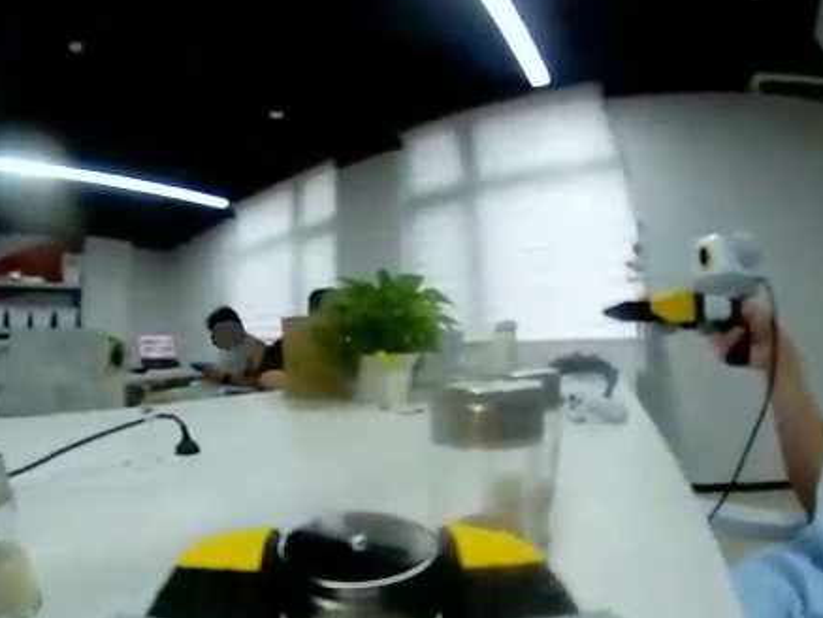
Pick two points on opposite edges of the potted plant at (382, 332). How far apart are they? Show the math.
Real size: about 28.6 cm
Edge pixels: (330, 297), (417, 355)
Size in pixels = sqrt((417 - 330)^2 + (355 - 297)^2) = 105 px
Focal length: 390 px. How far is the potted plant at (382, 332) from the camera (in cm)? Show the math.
Depth = focal length * real size / size in pixels = 390 * 28.6 / 105 = 106.2 cm
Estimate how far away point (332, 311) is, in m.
1.120
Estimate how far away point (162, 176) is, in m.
3.480
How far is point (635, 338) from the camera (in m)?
1.925
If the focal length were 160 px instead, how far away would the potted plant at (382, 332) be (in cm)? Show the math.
Depth = focal length * real size / size in pixels = 160 * 28.6 / 105 = 43.6 cm
